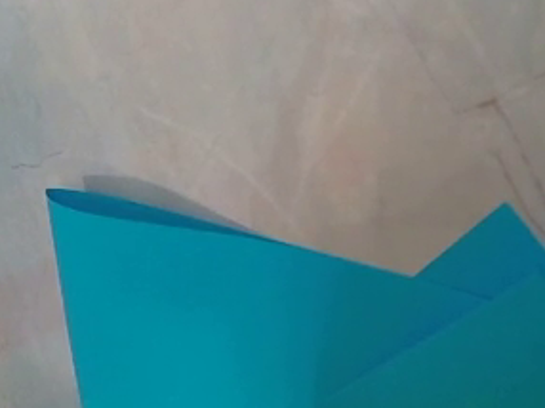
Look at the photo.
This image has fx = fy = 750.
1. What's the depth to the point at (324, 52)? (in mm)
73 millimeters.
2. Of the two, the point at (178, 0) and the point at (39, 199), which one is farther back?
The point at (39, 199).
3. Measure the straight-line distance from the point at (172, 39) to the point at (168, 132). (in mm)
12 millimeters.
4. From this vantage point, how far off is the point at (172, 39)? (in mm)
87 millimeters.
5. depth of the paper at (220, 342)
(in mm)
97 millimeters.
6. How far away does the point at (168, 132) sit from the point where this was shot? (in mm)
93 millimeters.
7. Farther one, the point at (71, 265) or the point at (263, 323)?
The point at (71, 265).
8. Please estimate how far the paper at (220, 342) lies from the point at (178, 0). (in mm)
42 millimeters.
